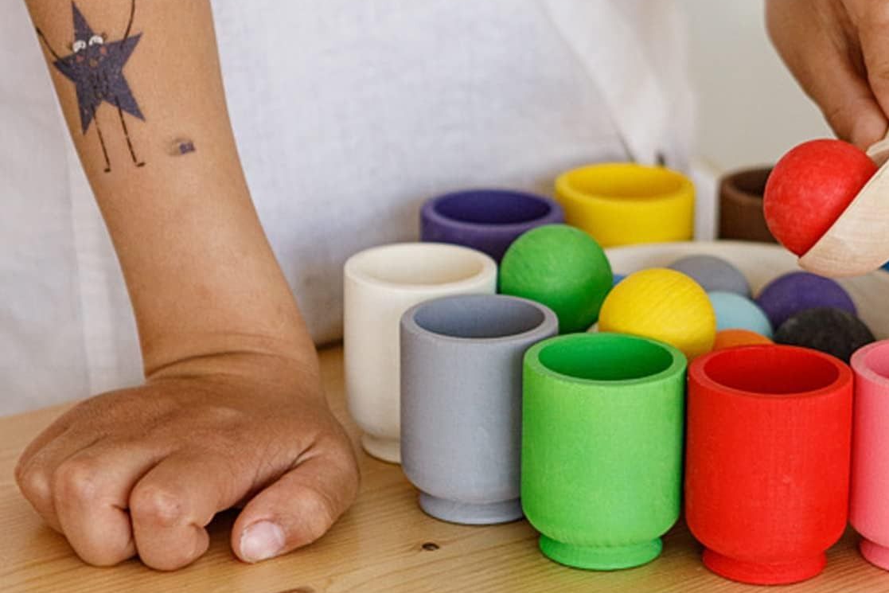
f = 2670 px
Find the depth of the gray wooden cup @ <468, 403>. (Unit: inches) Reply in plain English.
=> From where the picture was taken, the gray wooden cup @ <468, 403> is about 27.7 in away.
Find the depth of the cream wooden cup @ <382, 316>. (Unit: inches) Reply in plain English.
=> From where the picture was taken, the cream wooden cup @ <382, 316> is about 29.4 in away.
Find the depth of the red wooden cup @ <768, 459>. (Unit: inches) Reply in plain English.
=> From where the picture was taken, the red wooden cup @ <768, 459> is about 26.7 in away.
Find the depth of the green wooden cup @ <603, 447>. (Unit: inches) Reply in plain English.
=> From where the picture was taken, the green wooden cup @ <603, 447> is about 26.8 in away.
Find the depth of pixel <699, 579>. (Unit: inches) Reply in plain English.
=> From where the picture was taken, pixel <699, 579> is about 27.2 in away.
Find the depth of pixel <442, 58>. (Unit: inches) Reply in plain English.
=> From where the picture was taken, pixel <442, 58> is about 35.7 in away.
